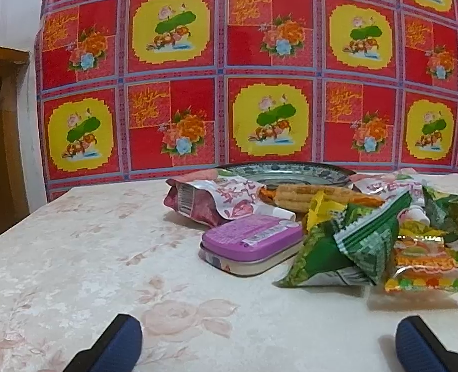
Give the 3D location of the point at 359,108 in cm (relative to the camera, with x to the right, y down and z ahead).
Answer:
(20.5, -13.1, 45.4)

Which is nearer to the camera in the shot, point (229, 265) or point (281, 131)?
point (229, 265)

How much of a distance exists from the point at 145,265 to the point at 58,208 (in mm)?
209

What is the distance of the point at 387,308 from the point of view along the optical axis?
0.404 ft

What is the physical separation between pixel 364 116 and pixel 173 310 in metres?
0.44

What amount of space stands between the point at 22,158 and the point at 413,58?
2.241 ft

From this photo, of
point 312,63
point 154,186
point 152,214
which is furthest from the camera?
point 312,63

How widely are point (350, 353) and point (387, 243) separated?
0.05m

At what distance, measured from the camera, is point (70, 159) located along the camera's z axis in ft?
1.46

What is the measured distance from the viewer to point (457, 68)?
43.4 centimetres

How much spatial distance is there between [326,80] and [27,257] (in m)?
0.45

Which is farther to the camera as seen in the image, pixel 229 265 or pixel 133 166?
pixel 133 166

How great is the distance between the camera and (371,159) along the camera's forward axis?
47.5 cm

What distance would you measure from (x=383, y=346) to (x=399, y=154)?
0.46m

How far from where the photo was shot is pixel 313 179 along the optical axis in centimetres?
38.9

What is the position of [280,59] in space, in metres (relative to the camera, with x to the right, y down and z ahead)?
(0.072, -0.193, 0.433)

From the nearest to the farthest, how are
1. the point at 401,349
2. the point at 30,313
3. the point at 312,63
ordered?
1. the point at 401,349
2. the point at 30,313
3. the point at 312,63

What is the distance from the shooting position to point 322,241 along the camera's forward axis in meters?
0.13

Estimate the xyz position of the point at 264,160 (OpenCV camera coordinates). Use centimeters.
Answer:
(5.5, -3.9, 46.7)

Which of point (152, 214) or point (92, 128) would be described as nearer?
point (152, 214)

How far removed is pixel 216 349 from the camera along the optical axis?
0.354ft

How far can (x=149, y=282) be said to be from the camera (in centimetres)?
16.0

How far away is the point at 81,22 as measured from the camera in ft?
1.30
